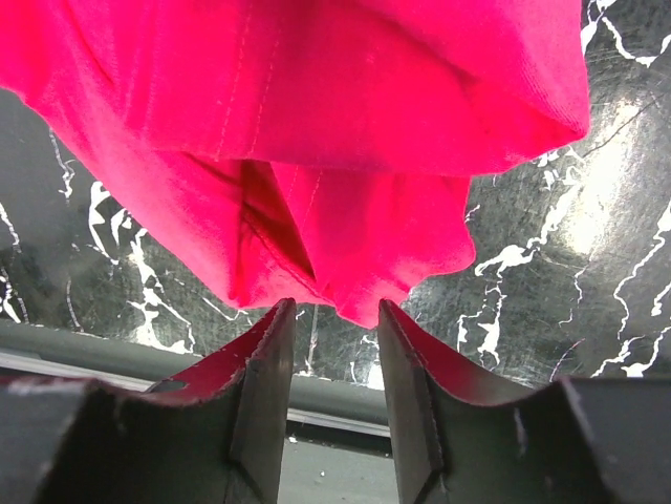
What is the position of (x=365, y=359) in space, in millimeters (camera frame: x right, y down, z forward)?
(12, 49, 195)

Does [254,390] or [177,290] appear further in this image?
[177,290]

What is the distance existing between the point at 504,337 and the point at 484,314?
15 millimetres

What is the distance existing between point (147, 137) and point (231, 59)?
0.022m

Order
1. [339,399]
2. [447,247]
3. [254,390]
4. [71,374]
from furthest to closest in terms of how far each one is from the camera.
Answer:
1. [71,374]
2. [339,399]
3. [447,247]
4. [254,390]

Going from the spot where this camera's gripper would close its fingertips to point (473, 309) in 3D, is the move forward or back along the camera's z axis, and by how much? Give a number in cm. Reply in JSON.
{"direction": "forward", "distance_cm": 2.8}

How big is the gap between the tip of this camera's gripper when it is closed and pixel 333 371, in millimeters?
62

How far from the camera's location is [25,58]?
150 millimetres

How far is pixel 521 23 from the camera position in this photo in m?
0.092

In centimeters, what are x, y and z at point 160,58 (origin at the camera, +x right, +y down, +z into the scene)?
(-3.1, -3.4, 7.1)

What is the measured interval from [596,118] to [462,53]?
83 millimetres

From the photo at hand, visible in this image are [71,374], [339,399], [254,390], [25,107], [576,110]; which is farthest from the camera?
[71,374]

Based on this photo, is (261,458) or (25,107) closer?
(261,458)

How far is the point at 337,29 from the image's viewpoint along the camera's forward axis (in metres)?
0.082

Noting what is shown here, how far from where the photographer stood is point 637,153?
144mm

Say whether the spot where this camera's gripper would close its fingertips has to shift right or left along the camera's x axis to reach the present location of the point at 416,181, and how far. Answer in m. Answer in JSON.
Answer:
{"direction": "right", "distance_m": 0.026}

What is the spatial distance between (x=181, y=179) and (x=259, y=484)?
0.299ft

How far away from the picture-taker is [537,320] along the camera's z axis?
0.574ft

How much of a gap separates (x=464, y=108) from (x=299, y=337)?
12.4cm

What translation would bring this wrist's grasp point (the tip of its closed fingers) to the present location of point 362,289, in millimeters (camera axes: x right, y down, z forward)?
(10, -7, 2)

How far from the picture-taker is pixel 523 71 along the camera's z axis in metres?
0.096

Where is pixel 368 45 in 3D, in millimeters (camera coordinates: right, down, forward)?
(6, -45, 87)

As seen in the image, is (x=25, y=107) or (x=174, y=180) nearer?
(x=174, y=180)

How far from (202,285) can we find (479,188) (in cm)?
12.8

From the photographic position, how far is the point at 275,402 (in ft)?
0.345

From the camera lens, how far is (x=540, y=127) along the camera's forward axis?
0.131 m

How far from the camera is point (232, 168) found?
0.437ft
